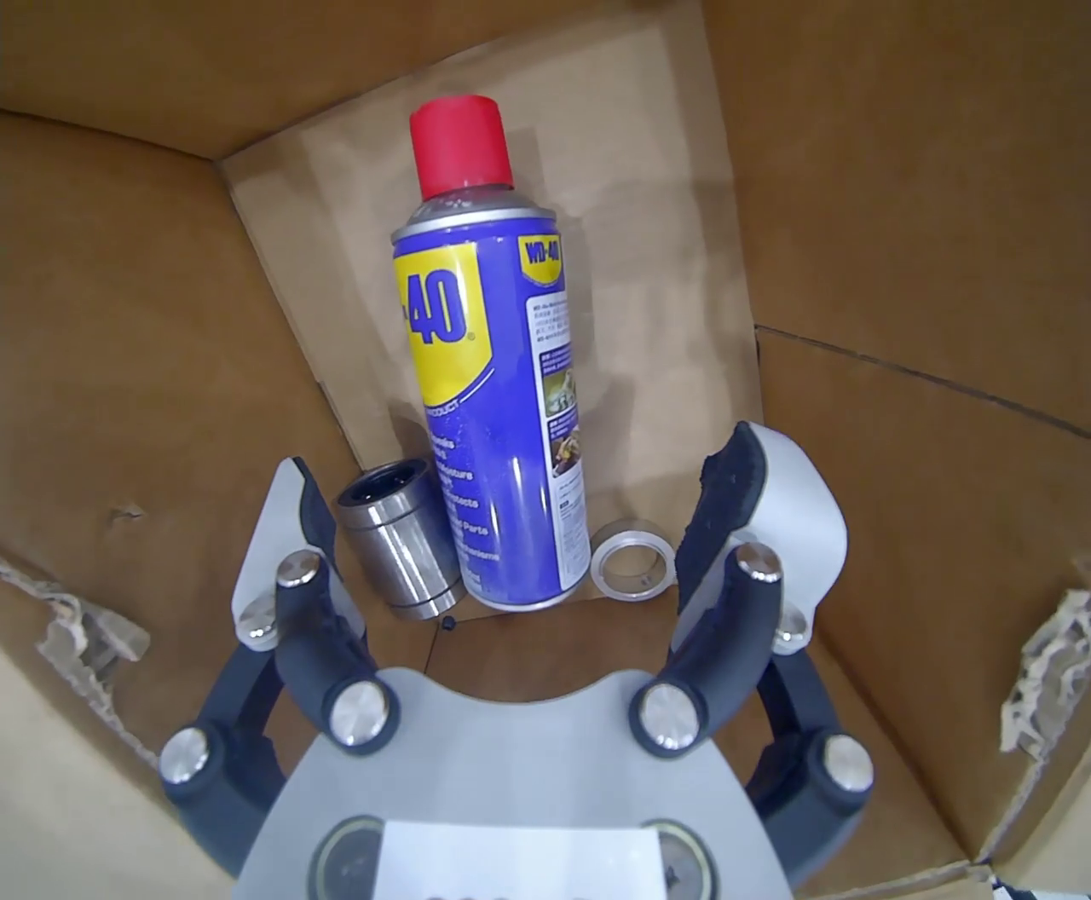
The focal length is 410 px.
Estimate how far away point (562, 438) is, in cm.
16.1
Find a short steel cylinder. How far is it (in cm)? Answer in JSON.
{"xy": [396, 537], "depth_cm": 19.0}
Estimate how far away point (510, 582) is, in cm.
17.5
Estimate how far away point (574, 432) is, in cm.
16.9
